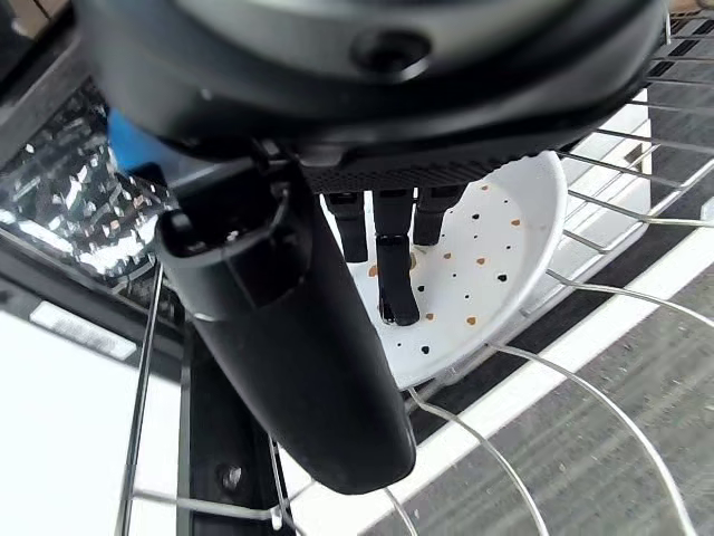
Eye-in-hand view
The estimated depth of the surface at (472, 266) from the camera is 19 centimetres.
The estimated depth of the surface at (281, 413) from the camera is 8 centimetres.
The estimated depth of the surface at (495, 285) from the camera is 17 centimetres.
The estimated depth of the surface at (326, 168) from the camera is 7 centimetres.
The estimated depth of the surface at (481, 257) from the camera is 19 centimetres.
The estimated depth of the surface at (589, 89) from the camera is 5 centimetres.
